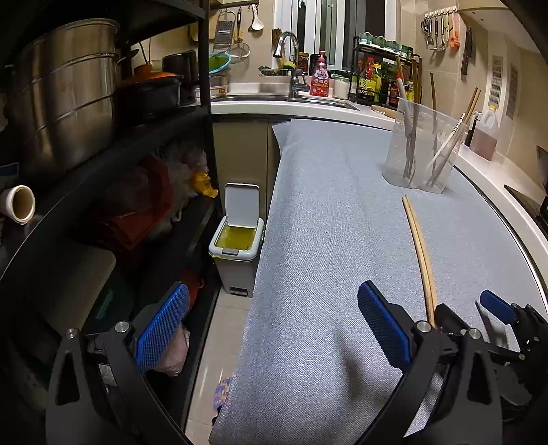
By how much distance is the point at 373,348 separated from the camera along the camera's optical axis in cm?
12.7

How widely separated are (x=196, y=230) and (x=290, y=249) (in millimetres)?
572

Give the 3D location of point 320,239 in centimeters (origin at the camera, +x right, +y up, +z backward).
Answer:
(4.8, -1.8, -22.0)

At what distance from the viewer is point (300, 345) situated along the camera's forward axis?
13.3 centimetres

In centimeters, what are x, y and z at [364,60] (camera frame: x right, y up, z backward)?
(48.9, 88.2, -81.7)

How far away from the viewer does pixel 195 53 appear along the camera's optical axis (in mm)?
596

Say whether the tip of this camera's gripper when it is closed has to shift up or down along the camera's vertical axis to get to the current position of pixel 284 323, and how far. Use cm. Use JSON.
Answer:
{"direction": "down", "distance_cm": 4.4}

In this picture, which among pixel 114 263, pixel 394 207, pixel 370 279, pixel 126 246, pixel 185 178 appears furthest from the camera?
pixel 185 178

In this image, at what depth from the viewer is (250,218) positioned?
0.942 m

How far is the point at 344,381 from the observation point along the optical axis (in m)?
0.109

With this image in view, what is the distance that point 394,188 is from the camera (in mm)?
320

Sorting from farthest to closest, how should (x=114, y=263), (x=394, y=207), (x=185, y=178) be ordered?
1. (x=185, y=178)
2. (x=114, y=263)
3. (x=394, y=207)

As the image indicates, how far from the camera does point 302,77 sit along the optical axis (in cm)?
92.0

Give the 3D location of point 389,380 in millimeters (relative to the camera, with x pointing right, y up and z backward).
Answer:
(84, -115, -104)

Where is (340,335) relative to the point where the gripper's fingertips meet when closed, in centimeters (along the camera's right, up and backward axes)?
(5.0, -5.1, -0.8)

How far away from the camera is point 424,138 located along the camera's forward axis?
27.5 cm

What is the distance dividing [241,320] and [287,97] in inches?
46.33

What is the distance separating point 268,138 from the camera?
0.731 m

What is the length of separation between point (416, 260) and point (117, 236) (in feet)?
1.917

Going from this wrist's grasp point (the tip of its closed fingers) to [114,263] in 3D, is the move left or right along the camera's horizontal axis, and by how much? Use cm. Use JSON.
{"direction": "left", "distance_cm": 35.5}

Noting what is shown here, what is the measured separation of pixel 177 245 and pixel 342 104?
1.027 meters

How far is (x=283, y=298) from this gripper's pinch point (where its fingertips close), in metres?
0.048

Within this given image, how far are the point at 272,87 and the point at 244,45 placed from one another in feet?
1.102

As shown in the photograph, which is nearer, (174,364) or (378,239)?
(378,239)

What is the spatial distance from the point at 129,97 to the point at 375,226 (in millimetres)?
624

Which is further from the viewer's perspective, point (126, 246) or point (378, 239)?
point (126, 246)

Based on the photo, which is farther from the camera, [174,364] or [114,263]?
[174,364]
